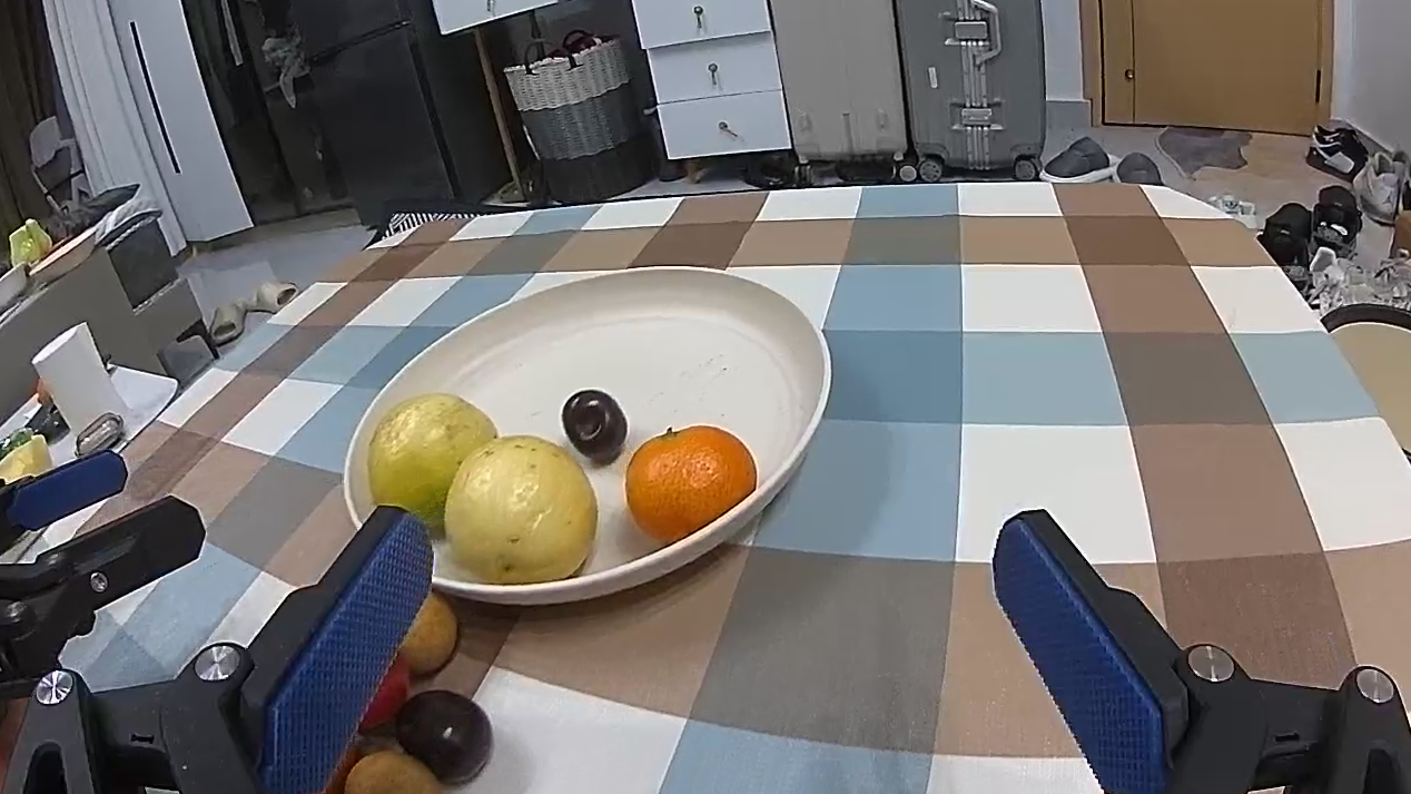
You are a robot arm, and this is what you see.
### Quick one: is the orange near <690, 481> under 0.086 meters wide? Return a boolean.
True

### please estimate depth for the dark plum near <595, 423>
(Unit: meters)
About 0.245 meters

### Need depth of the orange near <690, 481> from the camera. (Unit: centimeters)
About 18.8 centimeters

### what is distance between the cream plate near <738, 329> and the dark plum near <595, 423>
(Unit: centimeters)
About 8.8 centimeters

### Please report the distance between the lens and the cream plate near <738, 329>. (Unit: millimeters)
About 305 millimeters

